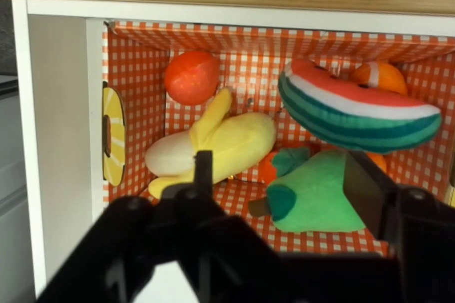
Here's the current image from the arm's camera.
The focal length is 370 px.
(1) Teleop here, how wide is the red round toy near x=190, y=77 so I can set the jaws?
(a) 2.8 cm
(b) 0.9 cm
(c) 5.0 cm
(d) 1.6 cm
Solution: (c)
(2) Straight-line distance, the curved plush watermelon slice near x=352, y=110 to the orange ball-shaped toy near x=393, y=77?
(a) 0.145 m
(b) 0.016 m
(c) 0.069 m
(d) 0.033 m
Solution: (c)
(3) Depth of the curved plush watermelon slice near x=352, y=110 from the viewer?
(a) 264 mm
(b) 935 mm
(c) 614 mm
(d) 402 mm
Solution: (a)
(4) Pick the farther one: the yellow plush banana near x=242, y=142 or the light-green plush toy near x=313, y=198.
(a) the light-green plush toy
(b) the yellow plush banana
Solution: (b)
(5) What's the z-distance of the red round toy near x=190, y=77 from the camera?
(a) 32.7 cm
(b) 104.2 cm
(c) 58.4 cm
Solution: (a)
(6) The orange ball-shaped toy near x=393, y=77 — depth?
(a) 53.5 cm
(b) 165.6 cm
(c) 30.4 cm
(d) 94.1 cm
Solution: (c)
